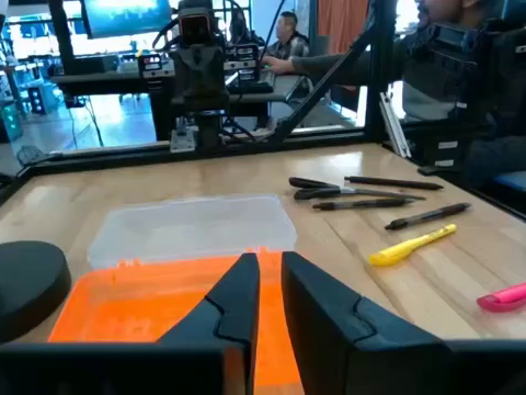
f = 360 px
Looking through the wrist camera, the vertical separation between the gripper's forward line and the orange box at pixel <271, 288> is 143 mm down.
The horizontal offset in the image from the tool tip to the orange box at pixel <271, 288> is 27 mm right.
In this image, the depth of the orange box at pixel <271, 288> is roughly 349 mm.
